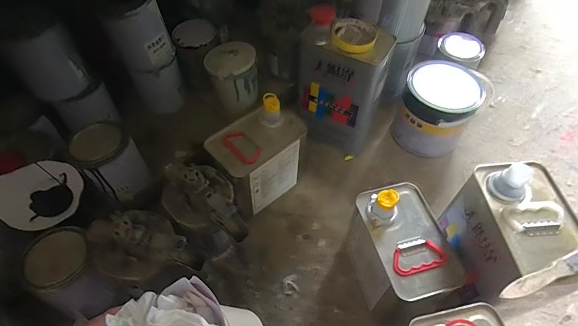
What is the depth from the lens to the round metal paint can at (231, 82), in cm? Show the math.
Edges: (233, 40), (234, 115)
Physical size across the view ≈ 16.5 cm
Apparent size = √((234 − 233)² + (115 − 40)²) = 75 px
Focal length ≈ 360 px
Distance from the camera = focal length × physical size / apparent size = 360 × 16.5 / 75 = 79.2 cm
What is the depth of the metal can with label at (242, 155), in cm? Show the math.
Edges: (234, 192), (306, 126)
Physical size across the view ≈ 19.4 cm
Apparent size = √((306 − 234)² + (192 − 126)²) = 98 px
Distance from the camera = focal length × physical size / apparent size = 360 × 19.4 / 98 = 71.3 cm
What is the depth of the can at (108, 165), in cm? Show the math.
Edges: (79, 130), (144, 189)
Physical size across the view ≈ 16.0 cm
Apparent size = √((144 − 79)² + (189 − 130)²) = 88 px
Distance from the camera = focal length × physical size / apparent size = 360 × 16.0 / 88 = 65.5 cm
